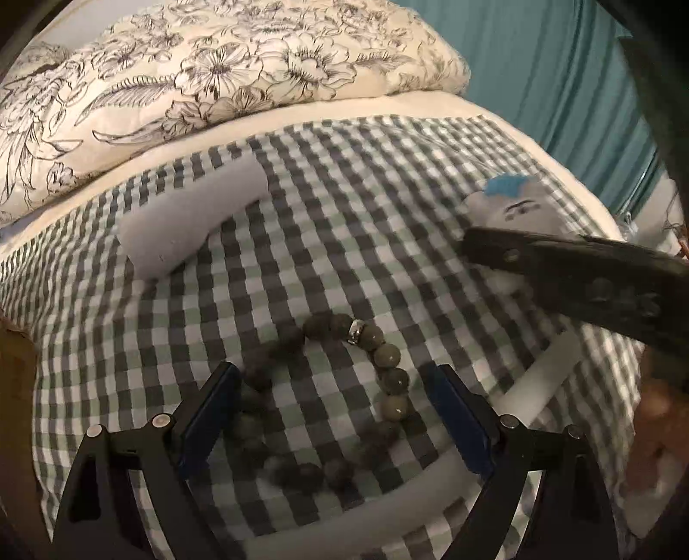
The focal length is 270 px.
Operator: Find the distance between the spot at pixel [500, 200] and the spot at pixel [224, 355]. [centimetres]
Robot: Straight line: 15.5 centimetres.
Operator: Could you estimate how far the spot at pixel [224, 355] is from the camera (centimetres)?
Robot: Looks like 11.3 centimetres.
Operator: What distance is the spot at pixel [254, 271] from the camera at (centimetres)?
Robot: Roughly 13.8 centimetres from the viewpoint.
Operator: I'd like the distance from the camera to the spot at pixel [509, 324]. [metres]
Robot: The spot at pixel [509, 324] sits about 0.124 metres away.
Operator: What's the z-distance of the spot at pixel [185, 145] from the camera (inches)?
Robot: Roughly 8.8 inches from the viewpoint.
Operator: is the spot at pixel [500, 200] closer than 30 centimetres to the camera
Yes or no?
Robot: yes
